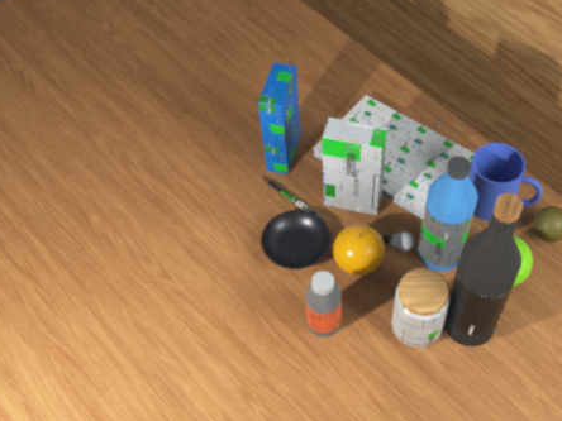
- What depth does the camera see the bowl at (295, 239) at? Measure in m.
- 1.166 m.
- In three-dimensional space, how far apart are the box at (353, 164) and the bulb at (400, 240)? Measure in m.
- 0.138 m.
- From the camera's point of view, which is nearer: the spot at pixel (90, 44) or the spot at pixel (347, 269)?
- The spot at pixel (347, 269).
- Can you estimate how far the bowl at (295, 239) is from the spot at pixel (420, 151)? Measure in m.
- 0.267 m.
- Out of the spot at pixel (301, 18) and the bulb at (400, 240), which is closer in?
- The bulb at (400, 240).
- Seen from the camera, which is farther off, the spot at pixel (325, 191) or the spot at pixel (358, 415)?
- The spot at pixel (325, 191).
